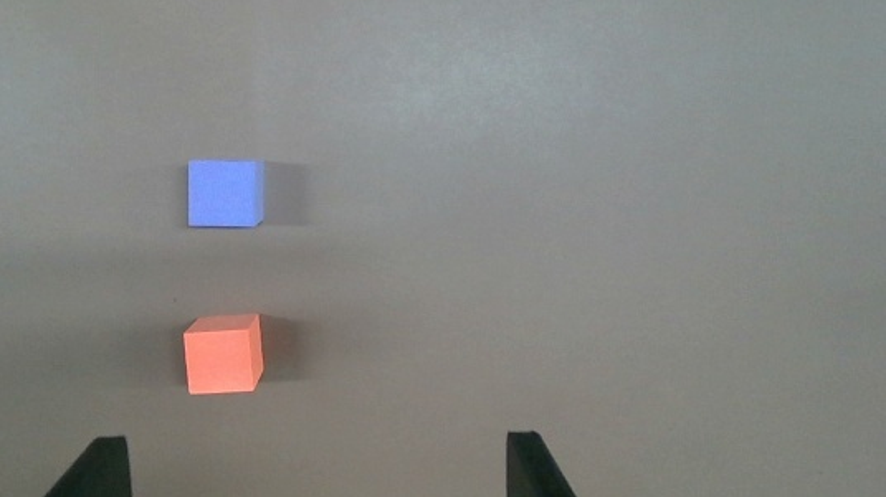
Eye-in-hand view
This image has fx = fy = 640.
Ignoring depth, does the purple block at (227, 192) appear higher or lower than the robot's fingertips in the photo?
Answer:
higher
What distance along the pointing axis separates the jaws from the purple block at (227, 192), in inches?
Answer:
16.9 inches
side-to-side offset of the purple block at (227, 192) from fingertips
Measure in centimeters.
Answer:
10.8 centimeters to the left
